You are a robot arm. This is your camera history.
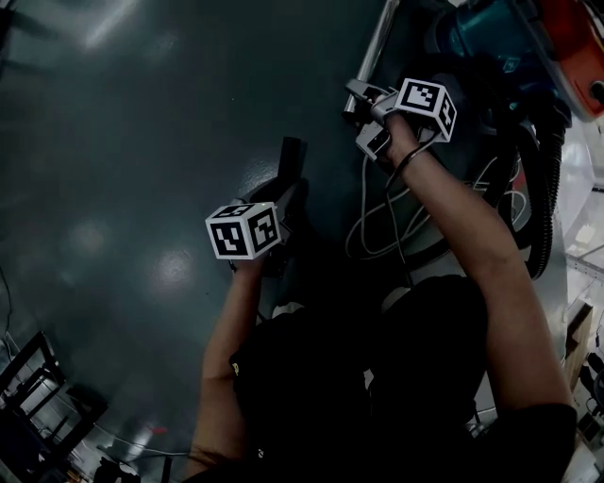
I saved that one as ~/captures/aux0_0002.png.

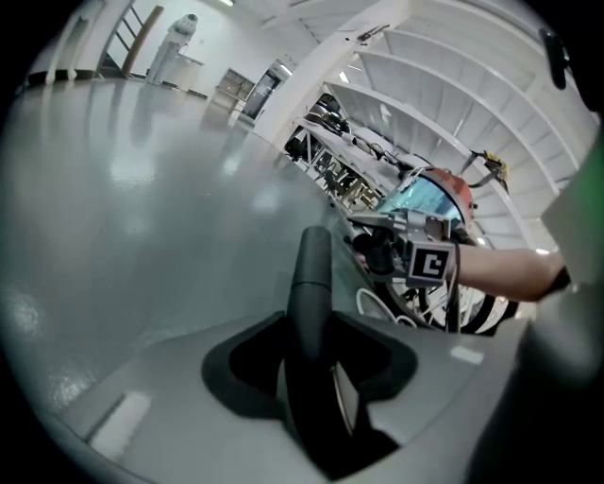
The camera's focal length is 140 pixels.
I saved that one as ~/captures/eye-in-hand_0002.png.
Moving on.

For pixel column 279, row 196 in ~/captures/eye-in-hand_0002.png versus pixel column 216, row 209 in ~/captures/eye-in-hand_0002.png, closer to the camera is pixel column 216, row 209 in ~/captures/eye-in-hand_0002.png.
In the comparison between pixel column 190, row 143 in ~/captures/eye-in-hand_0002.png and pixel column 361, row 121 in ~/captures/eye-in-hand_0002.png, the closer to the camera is pixel column 190, row 143 in ~/captures/eye-in-hand_0002.png.
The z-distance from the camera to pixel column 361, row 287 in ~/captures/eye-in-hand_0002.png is 0.294 m.
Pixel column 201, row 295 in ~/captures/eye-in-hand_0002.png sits 0.109 m from the camera.
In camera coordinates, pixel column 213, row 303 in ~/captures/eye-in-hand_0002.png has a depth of 0.112 m.
